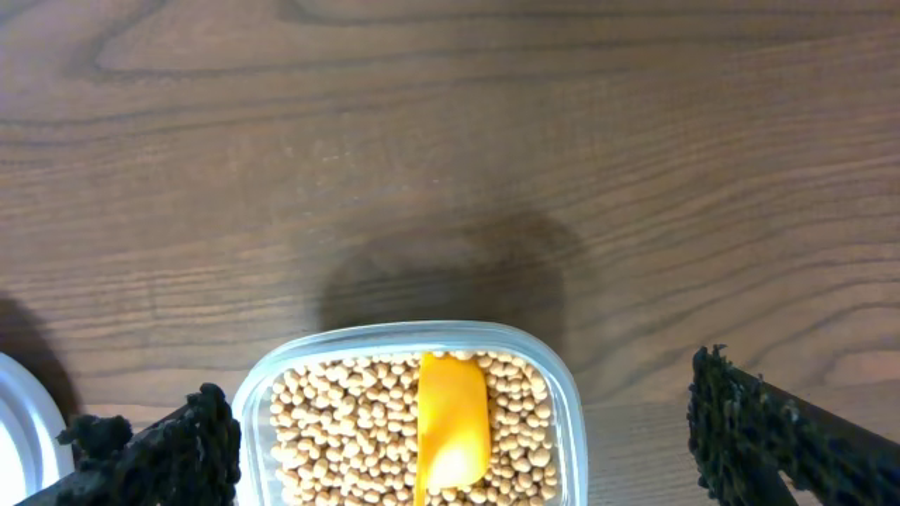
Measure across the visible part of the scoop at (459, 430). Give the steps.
Actual span ≈ 3.2 cm
Opposite edges: (418, 429), (488, 431)
Apparent span = √((488 − 418)² + (431 − 429)²) = 70 px
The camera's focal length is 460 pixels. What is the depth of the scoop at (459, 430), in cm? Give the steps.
Distance from the camera = focal length × actual span ÷ apparent span = 460 × 3.2 ÷ 70 = 21.0 cm
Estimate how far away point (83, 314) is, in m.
0.291
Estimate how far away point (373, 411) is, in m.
0.220
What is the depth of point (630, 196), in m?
0.264
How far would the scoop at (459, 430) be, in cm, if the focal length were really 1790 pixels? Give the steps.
Distance from the camera = focal length × actual span ÷ apparent span = 1790 × 3.2 ÷ 70 = 81.8 cm
